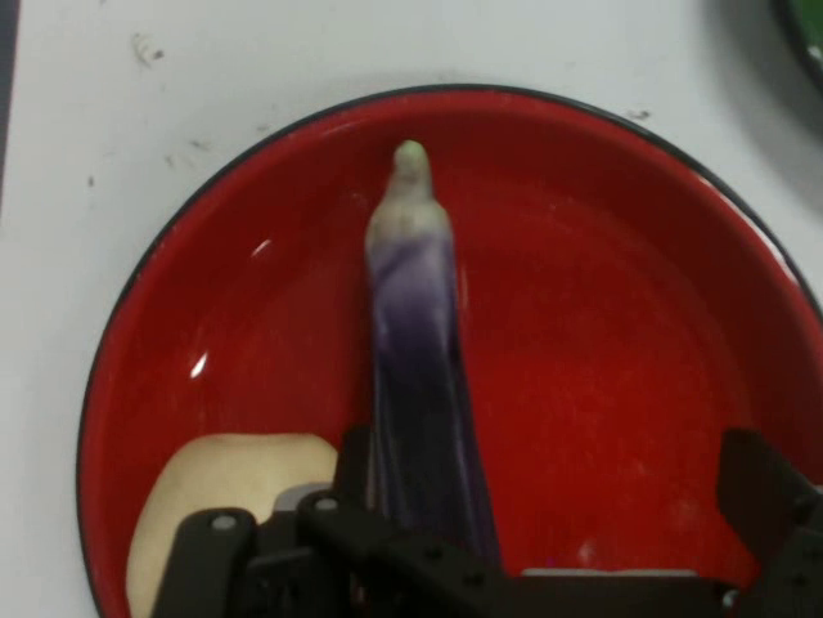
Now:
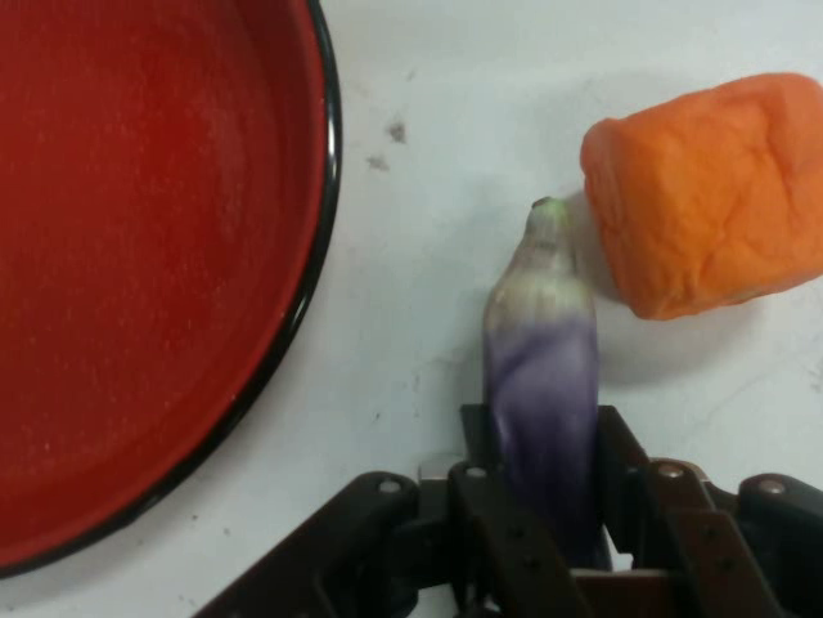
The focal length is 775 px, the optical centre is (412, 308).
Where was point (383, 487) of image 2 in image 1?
on the gripper
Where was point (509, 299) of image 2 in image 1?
moved
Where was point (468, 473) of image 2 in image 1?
on the gripper
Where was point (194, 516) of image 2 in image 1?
out of view
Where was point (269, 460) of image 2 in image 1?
out of view
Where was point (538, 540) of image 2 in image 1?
on the gripper
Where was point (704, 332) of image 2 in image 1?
out of view
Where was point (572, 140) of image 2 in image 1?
out of view
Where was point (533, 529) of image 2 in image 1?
on the gripper
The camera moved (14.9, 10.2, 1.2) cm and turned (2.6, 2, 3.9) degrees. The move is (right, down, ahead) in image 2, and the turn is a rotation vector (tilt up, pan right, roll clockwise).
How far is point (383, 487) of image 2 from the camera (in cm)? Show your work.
Same point in image 1: it moves with the camera, so can't triangulate
Estimated depth ~ 13.6 cm
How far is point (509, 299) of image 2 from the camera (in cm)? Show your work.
Same point in image 1: it moved, so can't triangulate
Estimated depth ~ 17.0 cm
